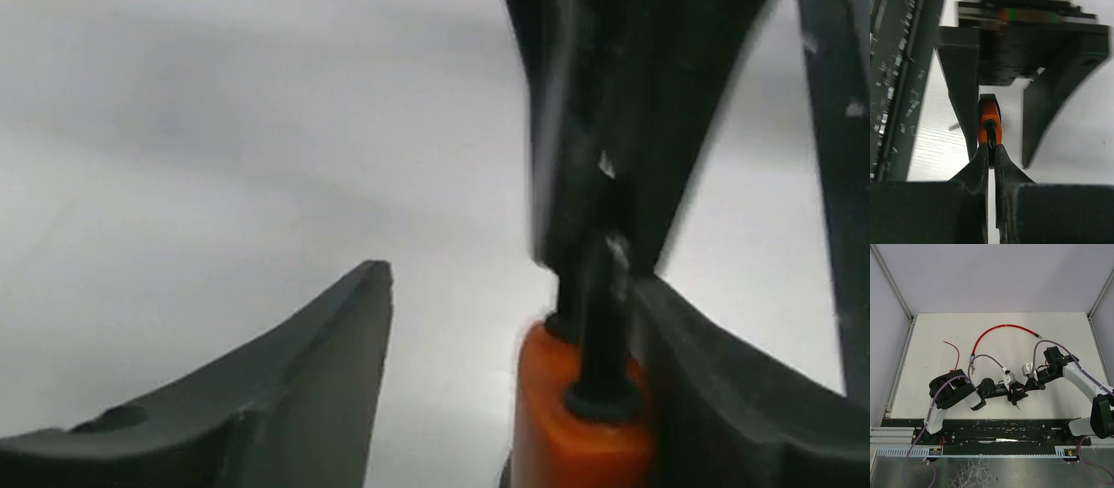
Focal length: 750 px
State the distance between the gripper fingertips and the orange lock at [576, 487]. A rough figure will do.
From the fingertips, the distance to the orange lock at [576, 487] comes to 6 cm.
